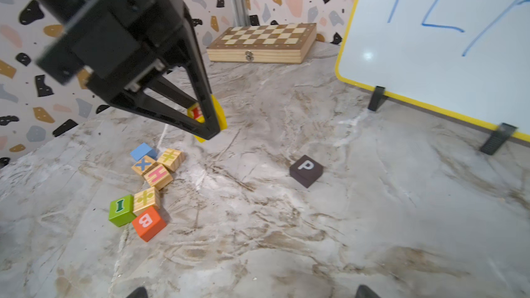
Query: To make more packing room between the gripper and the wood block near (157, 177), which direction should the wood block near (157, 177) be pushed, as seen from the camera, left or right?
Result: left
Query: Which way should the gripper move sideways to bump into the plain-wood cube near (172, 157), left or right, from the camera's view?
Result: left
Query: Which side edge of the image, left or right, would the plain-wood cube near (172, 157) reach first if pushed sideways along the shortest route out?
Result: left
